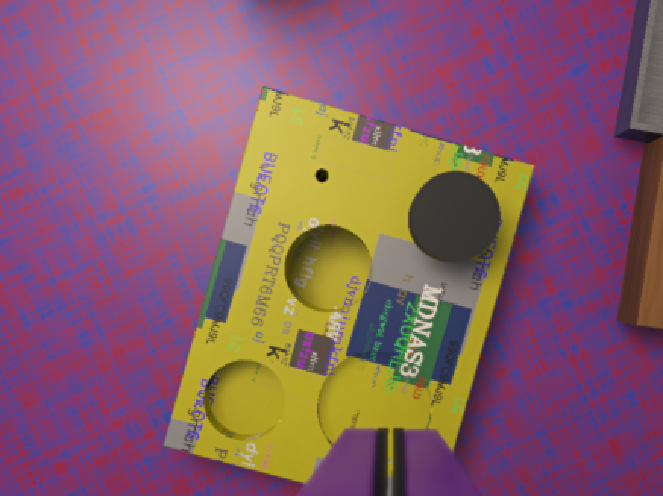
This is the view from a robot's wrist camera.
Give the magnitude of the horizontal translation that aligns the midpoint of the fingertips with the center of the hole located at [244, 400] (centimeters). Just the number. 6
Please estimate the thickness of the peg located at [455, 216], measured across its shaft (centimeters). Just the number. 3
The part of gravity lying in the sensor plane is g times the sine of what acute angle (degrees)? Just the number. 4
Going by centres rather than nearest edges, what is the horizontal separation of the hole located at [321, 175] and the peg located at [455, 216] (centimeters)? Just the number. 5
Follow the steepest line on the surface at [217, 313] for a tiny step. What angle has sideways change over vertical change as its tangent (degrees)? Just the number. 90
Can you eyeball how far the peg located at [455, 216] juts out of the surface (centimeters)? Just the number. 2
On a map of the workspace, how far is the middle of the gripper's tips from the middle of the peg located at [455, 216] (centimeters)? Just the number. 6
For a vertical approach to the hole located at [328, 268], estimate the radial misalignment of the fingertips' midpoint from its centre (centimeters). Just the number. 4
